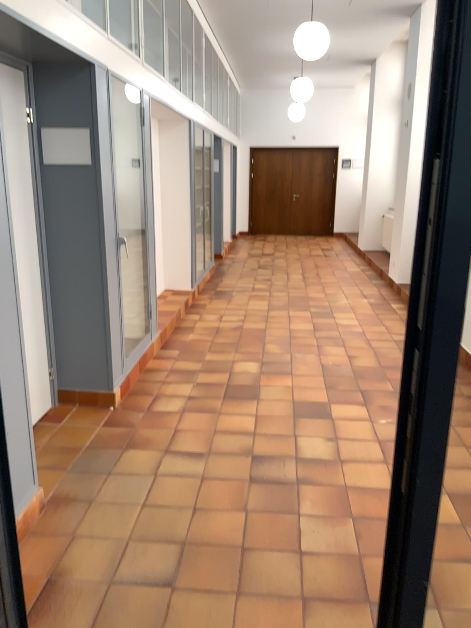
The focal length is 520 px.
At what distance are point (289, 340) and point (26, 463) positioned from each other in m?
3.47

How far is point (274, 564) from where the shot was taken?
2156 millimetres

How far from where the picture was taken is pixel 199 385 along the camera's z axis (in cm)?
397

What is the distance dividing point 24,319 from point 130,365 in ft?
5.55

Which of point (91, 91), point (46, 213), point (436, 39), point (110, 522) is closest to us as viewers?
point (436, 39)

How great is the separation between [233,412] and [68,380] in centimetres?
114

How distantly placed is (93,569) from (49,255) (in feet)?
6.56

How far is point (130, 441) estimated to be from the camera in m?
3.12

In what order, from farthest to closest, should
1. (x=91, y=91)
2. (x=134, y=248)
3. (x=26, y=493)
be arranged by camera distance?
(x=134, y=248) → (x=91, y=91) → (x=26, y=493)

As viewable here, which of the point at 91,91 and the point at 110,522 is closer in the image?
the point at 110,522

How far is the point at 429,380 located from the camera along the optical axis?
1.01m

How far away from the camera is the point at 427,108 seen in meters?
0.96

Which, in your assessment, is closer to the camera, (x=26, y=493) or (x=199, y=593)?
(x=26, y=493)

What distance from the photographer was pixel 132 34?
14.2 ft

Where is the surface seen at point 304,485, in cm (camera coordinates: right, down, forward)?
(36, 92, 270)

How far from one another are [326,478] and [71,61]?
8.74 feet

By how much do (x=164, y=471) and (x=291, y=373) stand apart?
5.51 ft

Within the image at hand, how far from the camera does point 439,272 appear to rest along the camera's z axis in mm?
964

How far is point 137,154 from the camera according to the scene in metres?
4.34

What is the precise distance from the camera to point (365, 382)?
13.3 feet

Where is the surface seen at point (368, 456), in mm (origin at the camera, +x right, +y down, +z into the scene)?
(760, 849, 2986)

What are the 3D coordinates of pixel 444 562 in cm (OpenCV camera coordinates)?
(88, 106, 219)

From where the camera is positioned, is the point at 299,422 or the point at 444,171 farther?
the point at 299,422
